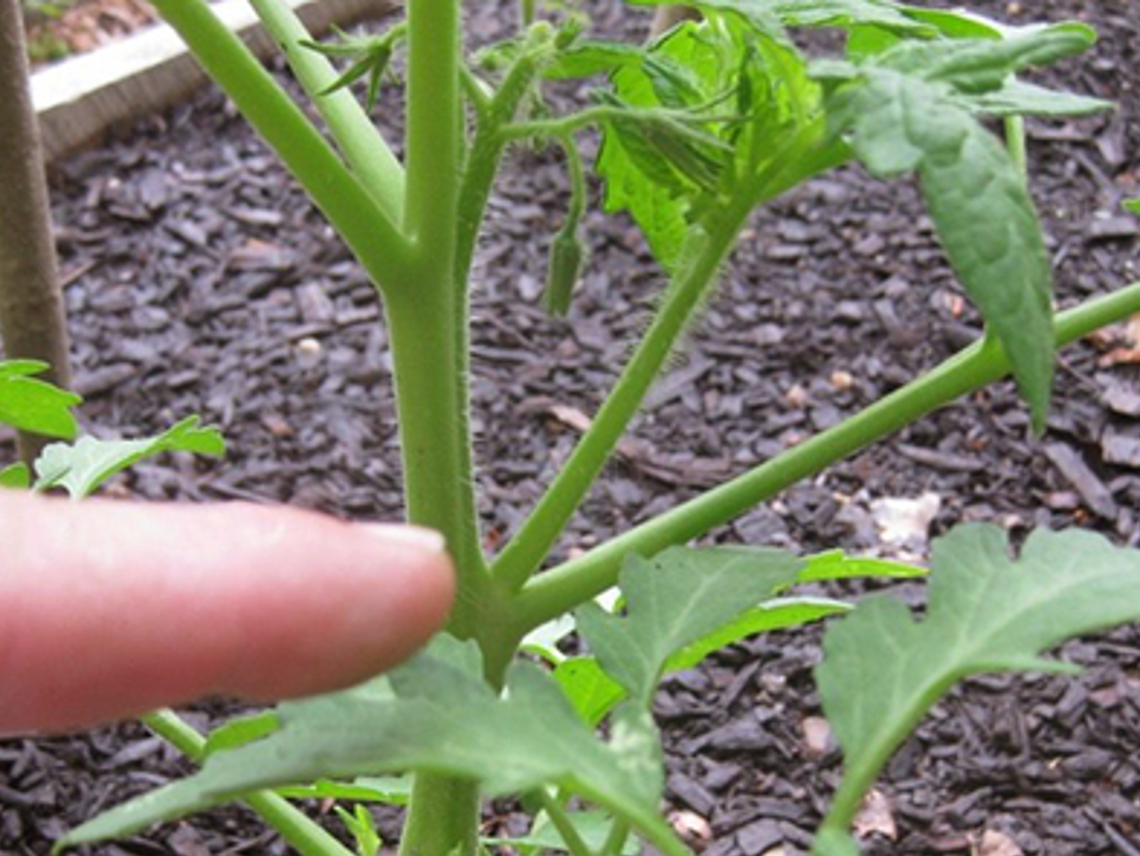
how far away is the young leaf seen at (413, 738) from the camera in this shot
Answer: Approximately 23.0 cm
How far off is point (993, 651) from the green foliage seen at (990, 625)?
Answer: Approximately 0.4 cm
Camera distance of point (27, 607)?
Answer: Approximately 22.4 cm
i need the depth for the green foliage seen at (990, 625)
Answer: Approximately 24.4 cm
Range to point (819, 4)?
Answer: Approximately 27.8 cm
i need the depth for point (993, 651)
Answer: Approximately 24.1 cm
